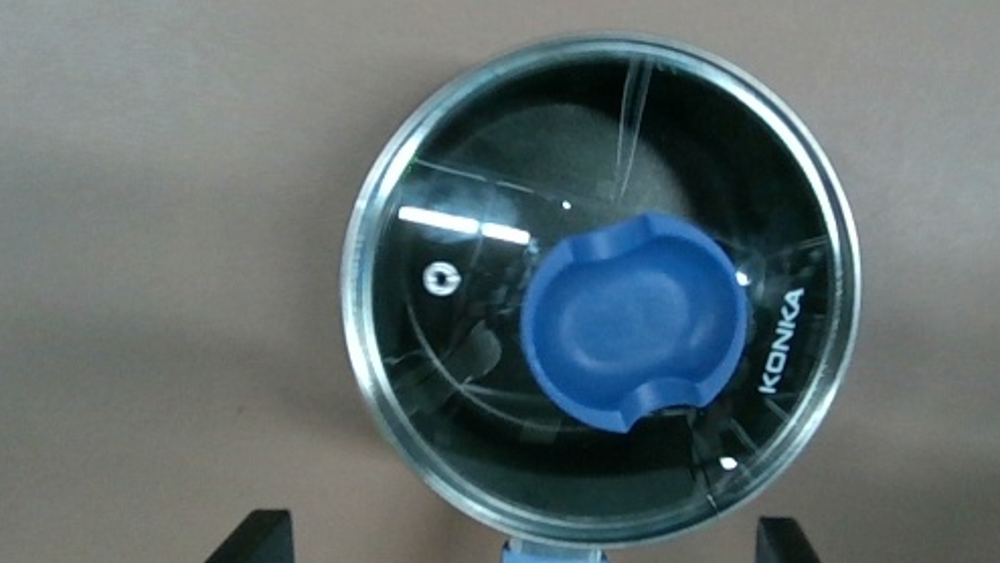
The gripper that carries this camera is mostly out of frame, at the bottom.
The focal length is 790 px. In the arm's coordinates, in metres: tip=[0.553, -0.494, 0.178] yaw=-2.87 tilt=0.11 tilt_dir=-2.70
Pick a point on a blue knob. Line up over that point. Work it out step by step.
Blue knob: at (630, 320)
Going straight down, the gripper lands at: (507, 377)
Gap right in the picture ≈ 0.032 m
Gap up in the picture ≈ 0.043 m
Picture right, in the arm's axes = (cos(yaw), sin(yaw)) = (cos(-2.87), sin(-2.87)) = (-0.963, -0.268)
Picture up, in the arm's axes = (-sin(yaw), cos(yaw)) = (0.268, -0.963)
Move = gap right × picture right + gap up × picture up = 0.032 × (-0.963, -0.268) + 0.043 × (0.268, -0.963) = (-0.019, -0.050) m
New position = tip + move = (0.553, -0.494) + (-0.019, -0.050) = (0.534, -0.544) m
Length of the move = √((-0.019)² + (-0.050)²) = 0.053 m
Lined up to begin with (within 0.02 m)? 0.053 ≥ 0.02, so no
